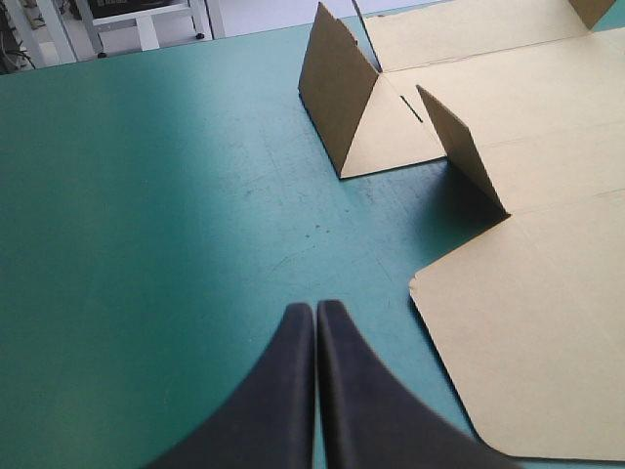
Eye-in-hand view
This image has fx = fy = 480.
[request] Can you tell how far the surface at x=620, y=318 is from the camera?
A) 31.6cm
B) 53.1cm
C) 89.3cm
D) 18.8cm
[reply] A
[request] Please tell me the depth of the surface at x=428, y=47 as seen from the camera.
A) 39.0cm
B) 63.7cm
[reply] B
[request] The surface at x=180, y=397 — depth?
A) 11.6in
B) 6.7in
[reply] A
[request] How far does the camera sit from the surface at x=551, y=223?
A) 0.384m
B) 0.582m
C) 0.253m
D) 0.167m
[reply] A
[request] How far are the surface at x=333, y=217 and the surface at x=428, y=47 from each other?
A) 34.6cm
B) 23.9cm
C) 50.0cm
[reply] A
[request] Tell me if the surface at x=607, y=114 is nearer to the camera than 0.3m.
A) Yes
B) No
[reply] B
